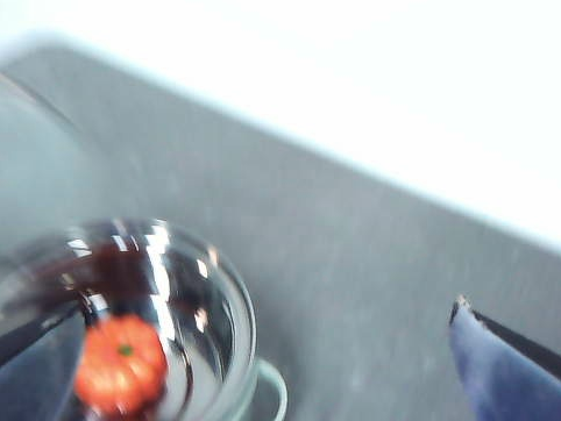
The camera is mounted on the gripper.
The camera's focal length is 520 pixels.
Q1. Camera-to-orange pumpkin near <122, 370> range? (Unit: inches)
A1. 17.0

Q2. Work out how far the point at <476, 71> is from the camera's viewpoint. (Unit: inches)
A2. 25.7

Q3. Can you estimate how far the orange pumpkin near <122, 370> is from the point at <464, 261>? (Unit: inches)
A3. 18.7

Q4. Tell me the distance from the camera to the point at <464, 261>. (Unit: inches)
A4. 28.0

Q5. Estimate the camera's range to the point at <348, 81>. (Unit: inches)
A5. 29.4

Q6. Under 10 in from the camera, the point at <441, 151>?
A6. No

Q7. Could you tell me how far apart the point at <476, 71> and the point at <156, 166> really are? (Unit: inches)
A7. 17.7

Q8. How much distance separates the camera from the point at <467, 170>? (Unit: inches)
A8. 29.2

